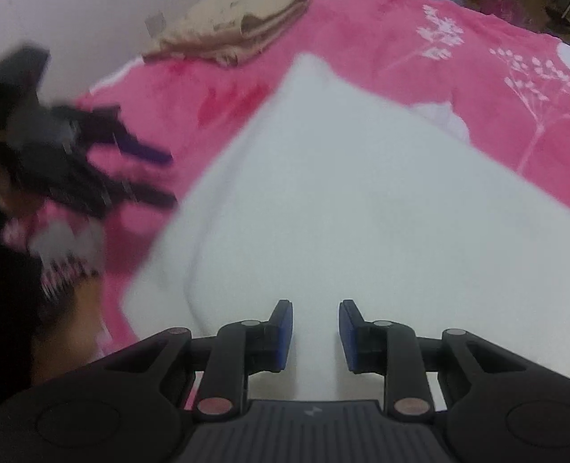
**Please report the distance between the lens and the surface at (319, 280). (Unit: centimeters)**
20.8

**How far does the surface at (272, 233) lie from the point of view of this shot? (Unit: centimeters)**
23.4

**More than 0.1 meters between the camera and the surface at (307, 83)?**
yes

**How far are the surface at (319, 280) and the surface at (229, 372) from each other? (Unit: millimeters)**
142

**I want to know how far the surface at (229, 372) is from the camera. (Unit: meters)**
0.070

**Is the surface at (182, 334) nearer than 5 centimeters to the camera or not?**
no

